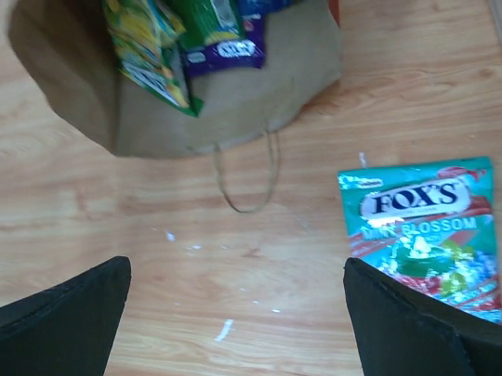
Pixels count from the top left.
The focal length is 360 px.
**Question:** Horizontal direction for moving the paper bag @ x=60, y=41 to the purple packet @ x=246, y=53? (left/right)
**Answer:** right

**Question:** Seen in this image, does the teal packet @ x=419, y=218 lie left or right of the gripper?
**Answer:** right

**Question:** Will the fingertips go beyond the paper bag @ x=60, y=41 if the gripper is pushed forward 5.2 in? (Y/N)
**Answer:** N

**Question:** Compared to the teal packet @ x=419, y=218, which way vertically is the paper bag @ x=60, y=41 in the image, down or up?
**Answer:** up

